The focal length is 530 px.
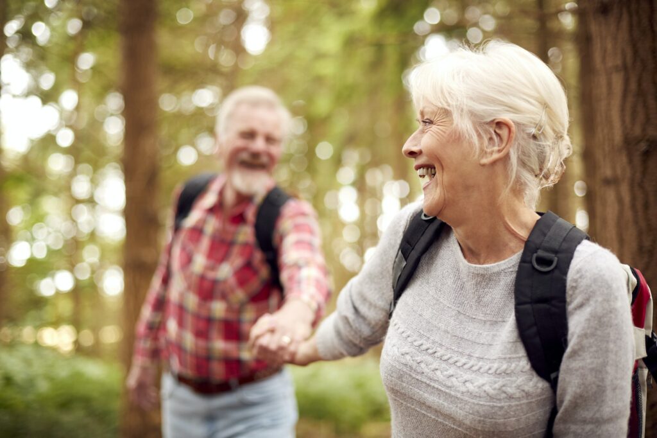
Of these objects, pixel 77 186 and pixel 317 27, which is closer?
pixel 317 27

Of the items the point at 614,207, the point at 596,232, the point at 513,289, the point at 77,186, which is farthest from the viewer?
the point at 77,186

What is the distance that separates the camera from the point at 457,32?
4723 mm

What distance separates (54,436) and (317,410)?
15.0ft

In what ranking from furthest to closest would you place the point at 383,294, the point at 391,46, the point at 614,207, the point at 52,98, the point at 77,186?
the point at 77,186, the point at 52,98, the point at 391,46, the point at 614,207, the point at 383,294

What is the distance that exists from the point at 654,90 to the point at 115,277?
58.4 ft

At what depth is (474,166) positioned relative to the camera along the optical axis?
176 cm

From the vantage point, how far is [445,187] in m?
1.78

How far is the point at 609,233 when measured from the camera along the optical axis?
2523mm

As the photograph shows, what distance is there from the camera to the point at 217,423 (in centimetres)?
320

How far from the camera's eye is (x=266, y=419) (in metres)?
3.12

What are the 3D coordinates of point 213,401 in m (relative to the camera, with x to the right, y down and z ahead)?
(-0.68, 1.09, 3.19)

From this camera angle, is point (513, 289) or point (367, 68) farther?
point (367, 68)

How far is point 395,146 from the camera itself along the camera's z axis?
9750mm

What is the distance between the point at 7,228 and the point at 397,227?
39.3ft

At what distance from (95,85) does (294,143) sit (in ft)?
12.4

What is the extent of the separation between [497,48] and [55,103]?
7.00 m

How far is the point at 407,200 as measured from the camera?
1018cm

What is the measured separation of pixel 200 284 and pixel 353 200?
11971mm

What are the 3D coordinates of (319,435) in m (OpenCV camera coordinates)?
(-0.15, 3.49, 8.62)

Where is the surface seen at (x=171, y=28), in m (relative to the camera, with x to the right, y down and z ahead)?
(-2.23, -2.70, 7.57)

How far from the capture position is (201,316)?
319cm

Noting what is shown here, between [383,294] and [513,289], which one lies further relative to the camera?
[383,294]
